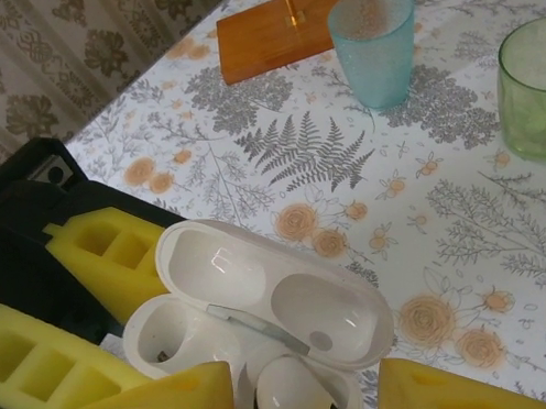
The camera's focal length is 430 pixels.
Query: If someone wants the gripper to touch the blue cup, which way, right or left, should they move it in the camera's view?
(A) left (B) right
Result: B
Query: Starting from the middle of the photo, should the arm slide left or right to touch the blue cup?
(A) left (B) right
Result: B
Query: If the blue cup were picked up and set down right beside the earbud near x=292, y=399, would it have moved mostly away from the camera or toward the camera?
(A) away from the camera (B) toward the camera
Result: B
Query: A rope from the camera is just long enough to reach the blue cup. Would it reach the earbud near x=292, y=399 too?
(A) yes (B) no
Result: A
